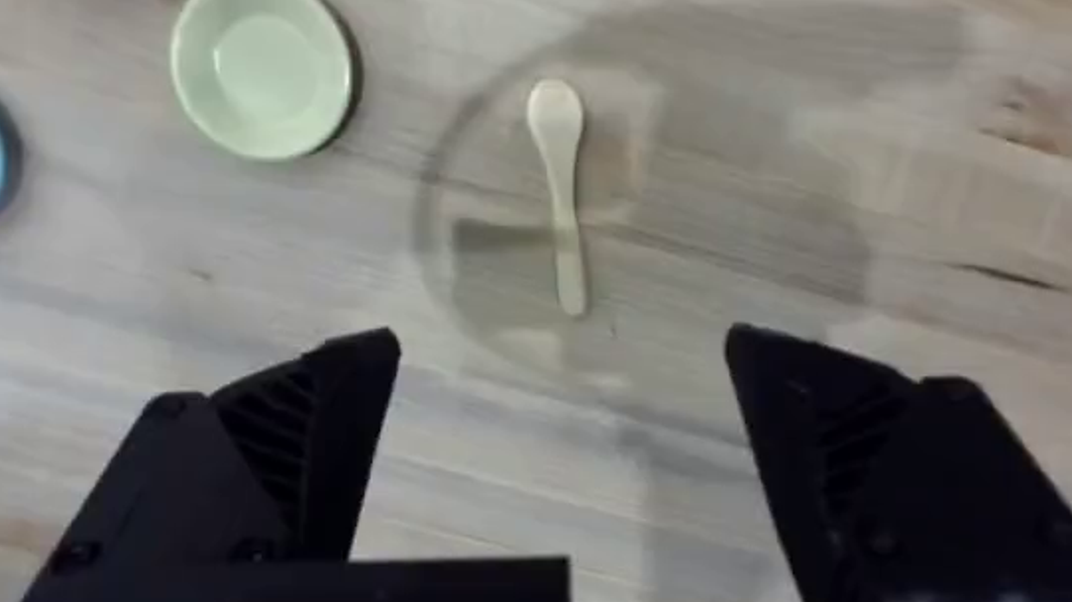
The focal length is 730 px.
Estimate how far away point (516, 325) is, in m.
0.36
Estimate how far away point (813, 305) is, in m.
0.35
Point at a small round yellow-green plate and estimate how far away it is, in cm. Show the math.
Location: (262, 48)
Opposite edges: (171, 66), (355, 66)
Span in pixels = 355 - 171 = 184 px
Physical span ≈ 8.1 cm
Depth = focal length × physical span / span in pixels = 730 × 8.1 / 184 = 32.1 cm
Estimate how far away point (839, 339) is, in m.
0.36
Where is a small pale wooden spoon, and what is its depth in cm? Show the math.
Location: (553, 109)
Opposite edges: (555, 80), (557, 293)
Span in pixels = √((557 - 555)² + (293 - 80)²) = 213 px
Physical span ≈ 9.9 cm
Depth = focal length × physical span / span in pixels = 730 × 9.9 / 213 = 33.9 cm
